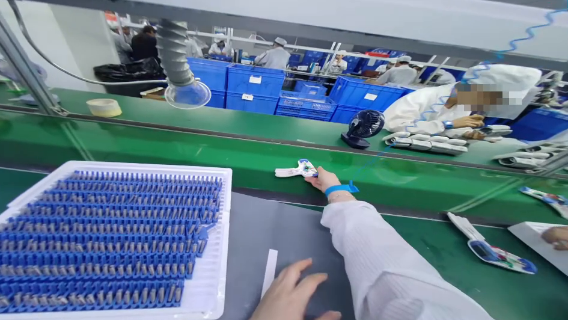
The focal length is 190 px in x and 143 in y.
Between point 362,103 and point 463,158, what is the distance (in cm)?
126.9

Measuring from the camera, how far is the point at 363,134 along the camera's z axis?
851 millimetres

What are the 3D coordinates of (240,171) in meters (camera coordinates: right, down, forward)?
(-0.138, 0.048, 0.568)

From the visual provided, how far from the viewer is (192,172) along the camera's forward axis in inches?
17.10

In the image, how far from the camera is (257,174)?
22.54 inches

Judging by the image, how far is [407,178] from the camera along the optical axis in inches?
56.13

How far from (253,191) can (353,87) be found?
197.3cm

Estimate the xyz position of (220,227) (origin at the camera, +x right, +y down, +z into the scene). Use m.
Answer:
(-0.119, 0.165, 0.343)

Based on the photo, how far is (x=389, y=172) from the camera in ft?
4.876

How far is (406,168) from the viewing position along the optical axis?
4.877 ft

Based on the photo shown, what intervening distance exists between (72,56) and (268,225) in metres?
2.382

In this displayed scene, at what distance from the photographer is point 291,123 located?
1.070 m

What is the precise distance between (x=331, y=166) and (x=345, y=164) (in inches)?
4.47

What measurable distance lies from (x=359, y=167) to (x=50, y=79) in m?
2.397

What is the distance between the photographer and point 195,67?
1625 mm

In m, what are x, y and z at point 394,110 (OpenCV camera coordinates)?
(0.656, -0.406, 1.244)

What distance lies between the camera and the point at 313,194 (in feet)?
1.784
